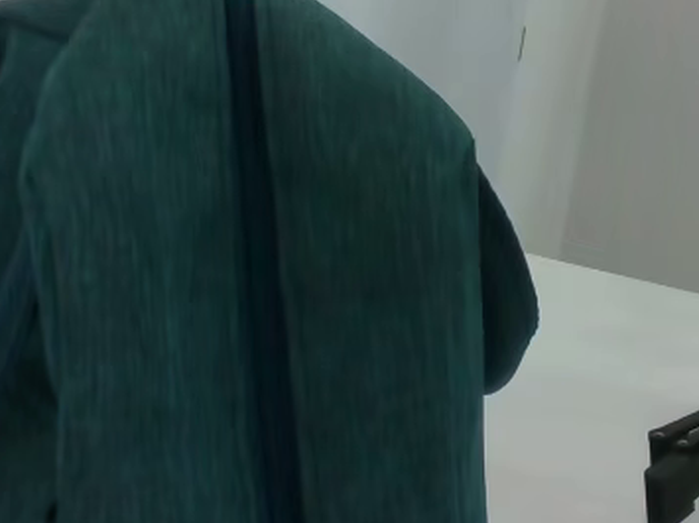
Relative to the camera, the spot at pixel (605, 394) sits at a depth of 26 in.
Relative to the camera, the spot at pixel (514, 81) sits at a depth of 55 in.
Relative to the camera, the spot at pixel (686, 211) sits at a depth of 66 in.
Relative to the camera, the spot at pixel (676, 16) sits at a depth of 64 in.
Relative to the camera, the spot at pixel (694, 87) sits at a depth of 64 in.
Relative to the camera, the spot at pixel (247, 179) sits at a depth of 8 in.
